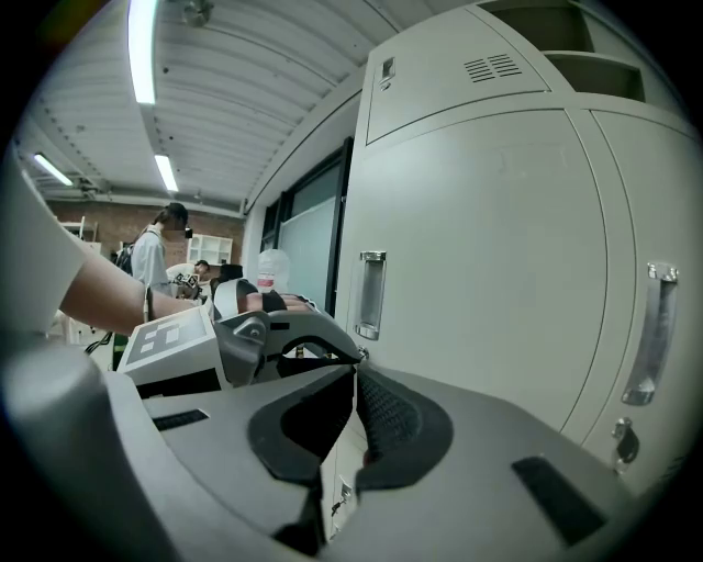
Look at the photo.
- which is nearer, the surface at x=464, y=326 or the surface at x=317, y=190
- Depth-wise, of the surface at x=464, y=326 and the surface at x=317, y=190, the nearer is the surface at x=464, y=326.
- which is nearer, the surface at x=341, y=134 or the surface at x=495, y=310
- Depth-wise, of the surface at x=341, y=134 and the surface at x=495, y=310, the nearer is the surface at x=495, y=310.
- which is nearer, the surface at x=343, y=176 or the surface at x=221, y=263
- Depth-wise, of the surface at x=343, y=176 and the surface at x=221, y=263, the nearer is the surface at x=343, y=176.
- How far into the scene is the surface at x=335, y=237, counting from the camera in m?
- The distance between the lens and the surface at x=335, y=237 is 1.42 m.
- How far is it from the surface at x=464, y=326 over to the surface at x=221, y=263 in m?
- The distance from the surface at x=464, y=326 to the surface at x=221, y=263 is 4.77 m.
